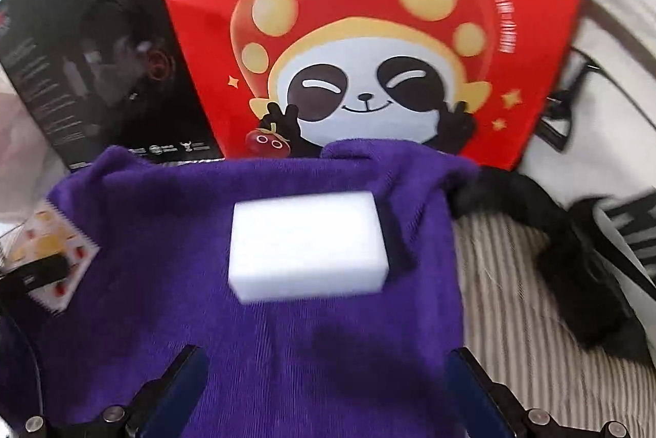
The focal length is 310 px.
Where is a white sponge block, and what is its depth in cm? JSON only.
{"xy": [307, 245], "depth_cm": 16.0}
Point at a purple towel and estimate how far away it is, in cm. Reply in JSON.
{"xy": [300, 340], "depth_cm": 16.7}
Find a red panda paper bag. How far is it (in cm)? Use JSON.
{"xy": [371, 33], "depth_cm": 13.1}
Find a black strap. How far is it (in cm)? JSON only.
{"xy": [576, 263], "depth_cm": 14.9}
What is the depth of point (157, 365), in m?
0.16
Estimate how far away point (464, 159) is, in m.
0.17
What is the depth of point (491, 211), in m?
0.21
